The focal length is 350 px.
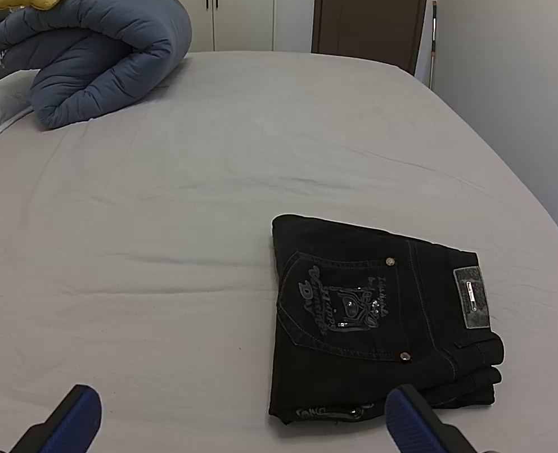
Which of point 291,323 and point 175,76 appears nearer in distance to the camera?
point 291,323

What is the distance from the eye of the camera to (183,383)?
31.6 cm

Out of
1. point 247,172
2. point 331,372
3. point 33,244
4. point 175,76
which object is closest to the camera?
point 331,372

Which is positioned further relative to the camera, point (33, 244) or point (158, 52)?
point (158, 52)

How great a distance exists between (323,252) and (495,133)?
92.17 inches

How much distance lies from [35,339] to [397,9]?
3.41 m

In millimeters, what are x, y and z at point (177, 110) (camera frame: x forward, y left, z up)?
(900, 272, 333)

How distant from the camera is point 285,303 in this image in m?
0.36

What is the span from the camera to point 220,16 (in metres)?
2.48

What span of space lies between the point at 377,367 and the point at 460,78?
116.13 inches

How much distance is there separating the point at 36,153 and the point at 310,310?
81.5 cm

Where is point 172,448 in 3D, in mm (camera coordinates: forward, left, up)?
(259, 95, -204)

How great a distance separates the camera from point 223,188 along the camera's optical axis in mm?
594

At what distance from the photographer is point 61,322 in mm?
356

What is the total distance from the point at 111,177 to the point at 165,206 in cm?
16.9

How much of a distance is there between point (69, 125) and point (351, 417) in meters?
1.02

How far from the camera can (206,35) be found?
256.0 cm

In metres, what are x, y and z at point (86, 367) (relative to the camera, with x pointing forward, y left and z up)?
(0.314, 0.212, -0.151)

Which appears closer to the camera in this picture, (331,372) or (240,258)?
(331,372)

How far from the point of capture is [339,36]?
276.2 centimetres

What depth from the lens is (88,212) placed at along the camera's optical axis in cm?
53.0

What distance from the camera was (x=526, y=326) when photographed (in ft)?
1.27

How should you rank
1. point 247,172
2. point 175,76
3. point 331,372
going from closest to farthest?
point 331,372
point 247,172
point 175,76
